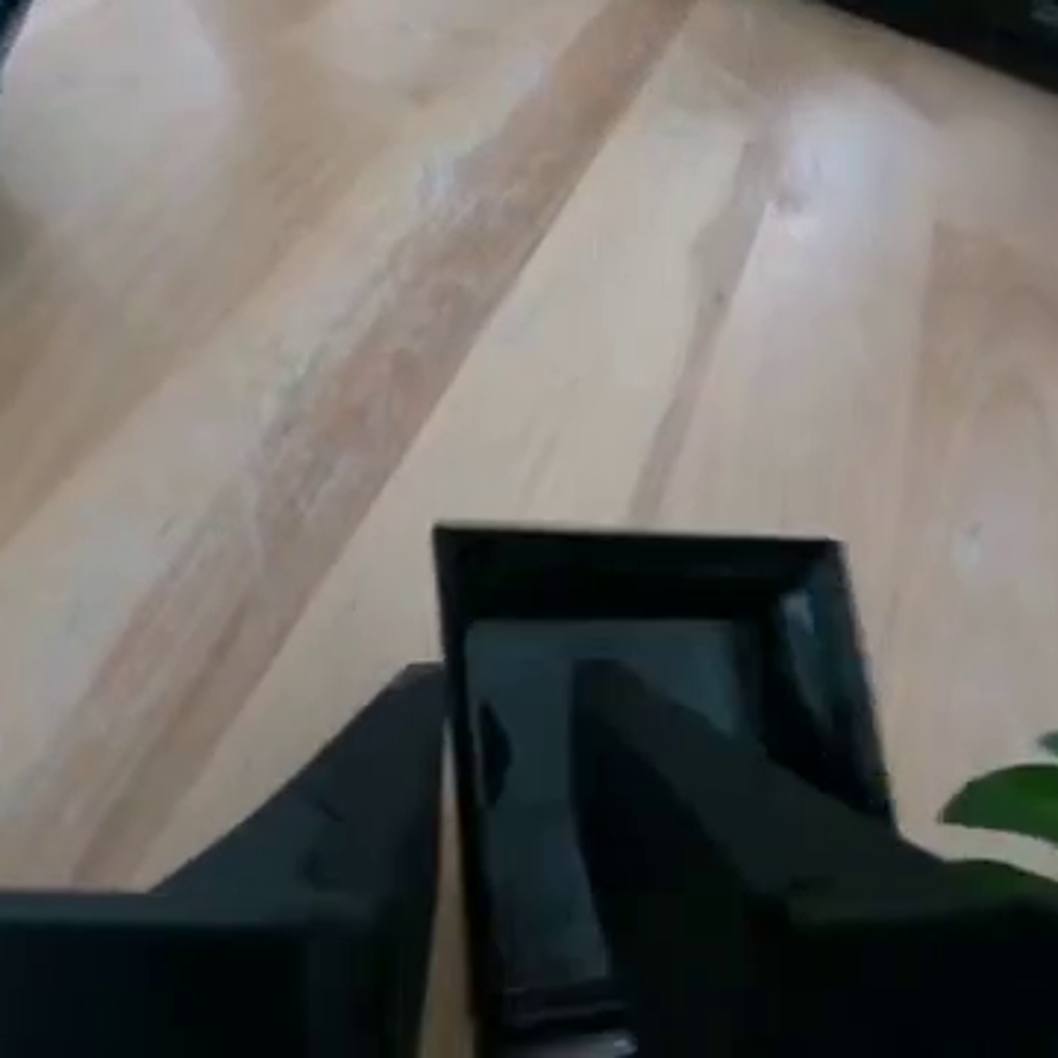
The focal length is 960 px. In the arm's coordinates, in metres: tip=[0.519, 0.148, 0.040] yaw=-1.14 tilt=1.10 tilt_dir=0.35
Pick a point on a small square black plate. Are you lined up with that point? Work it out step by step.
Small square black plate: at (656, 612)
Where the gripper would land if lowered vertically: (486, 724)
Error right in the picture ≈ 0.023 m
Error up in the picture ≈ 0.016 m
Picture right, in the arm's axes = (cos(yaw), sin(yaw)) = (cos(-1.14), sin(-1.14)) = (0.418, -0.909)
Picture up, in the arm's axes = (-sin(yaw), cos(yaw)) = (0.909, 0.418)
Move = error right × picture right + error up × picture up = 0.023 × (0.418, -0.909) + 0.016 × (0.909, 0.418) = (0.024, -0.014) m
New position = tip + move = (0.519, 0.148) + (0.024, -0.014) = (0.543, 0.134) m
Length of the move = √(0.024² + (-0.014)²) = 0.028 m
Lined up (within 0.02 m)? 0.028 ≥ 0.02, so no
